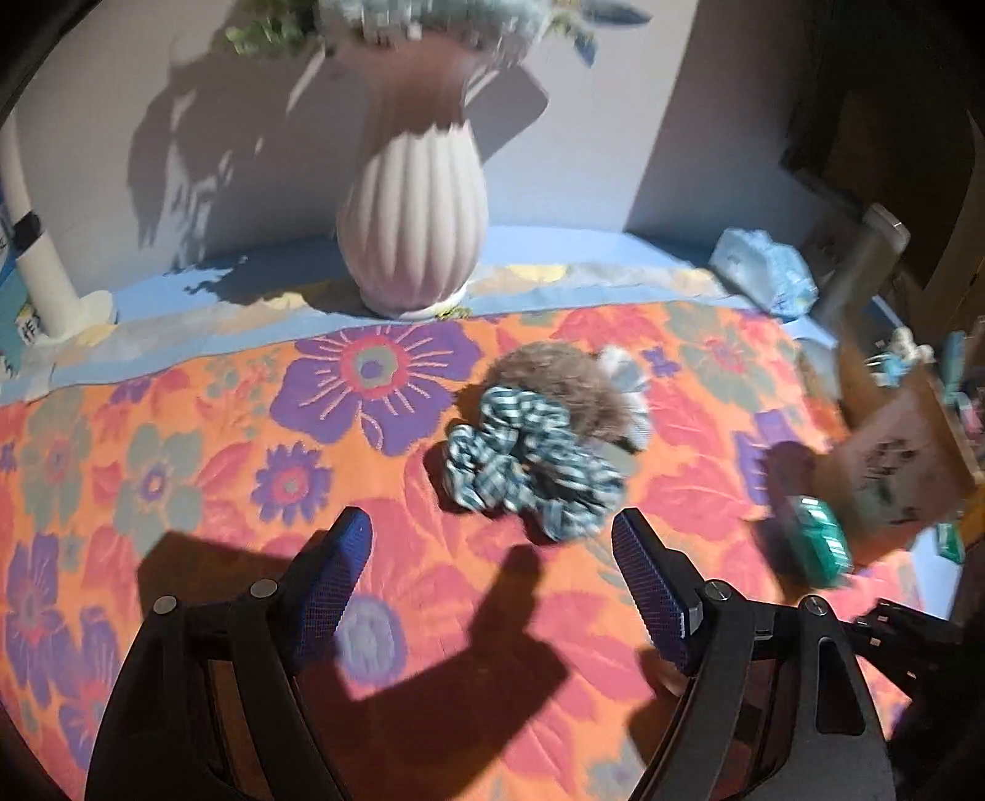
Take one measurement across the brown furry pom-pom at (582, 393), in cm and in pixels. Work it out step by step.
Actual size ≈ 6.0 cm
Edge pixels: (505, 353), (630, 418)
Size in the image = √((630 − 505)² + (418 − 353)²) = 141 px
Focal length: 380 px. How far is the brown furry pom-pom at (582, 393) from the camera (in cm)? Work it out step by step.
Distance = focal length × actual size ÷ size in the image = 380 × 6.0 ÷ 141 = 16.2 cm
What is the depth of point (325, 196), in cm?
26.7
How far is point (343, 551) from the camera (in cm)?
9.3
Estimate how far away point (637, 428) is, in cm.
18.4
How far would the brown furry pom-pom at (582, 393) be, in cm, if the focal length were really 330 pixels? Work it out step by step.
Distance = focal length × actual size ÷ size in the image = 330 × 6.0 ÷ 141 = 14.0 cm
